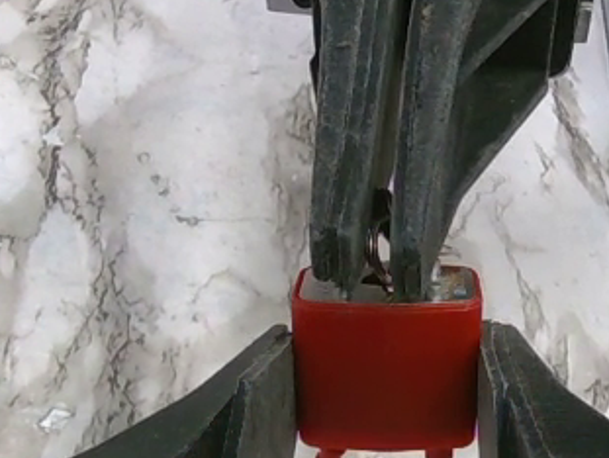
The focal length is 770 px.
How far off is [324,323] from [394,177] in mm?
28

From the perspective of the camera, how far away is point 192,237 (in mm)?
341

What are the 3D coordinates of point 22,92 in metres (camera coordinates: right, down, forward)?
(-0.120, -0.058, 0.353)

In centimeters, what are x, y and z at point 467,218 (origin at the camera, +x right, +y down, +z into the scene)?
(8.5, -0.6, 39.7)

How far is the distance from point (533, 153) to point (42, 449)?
301 millimetres

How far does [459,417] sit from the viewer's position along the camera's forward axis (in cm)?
13.4

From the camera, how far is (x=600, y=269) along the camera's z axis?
0.41 metres

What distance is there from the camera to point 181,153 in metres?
0.36

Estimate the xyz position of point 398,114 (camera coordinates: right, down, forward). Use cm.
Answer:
(1.6, -1.9, 12.6)

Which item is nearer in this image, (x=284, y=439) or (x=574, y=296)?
(x=284, y=439)

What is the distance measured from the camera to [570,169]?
0.44 m

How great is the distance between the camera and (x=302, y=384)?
13.5 centimetres

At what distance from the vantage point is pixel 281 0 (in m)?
0.19

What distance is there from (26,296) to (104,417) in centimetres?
5.6

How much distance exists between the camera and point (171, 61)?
38.9 centimetres

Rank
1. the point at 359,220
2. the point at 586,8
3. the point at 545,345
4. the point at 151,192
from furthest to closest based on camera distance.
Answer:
the point at 545,345 > the point at 151,192 > the point at 586,8 > the point at 359,220

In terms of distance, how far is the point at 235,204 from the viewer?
1.169 feet

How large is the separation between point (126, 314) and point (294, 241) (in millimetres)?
82

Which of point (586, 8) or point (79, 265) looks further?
point (79, 265)

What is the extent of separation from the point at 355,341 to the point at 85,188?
0.23m

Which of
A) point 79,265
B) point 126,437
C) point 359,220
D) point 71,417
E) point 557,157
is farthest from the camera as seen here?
point 557,157

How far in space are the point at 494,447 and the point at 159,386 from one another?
0.21 m

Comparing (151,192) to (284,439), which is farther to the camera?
(151,192)
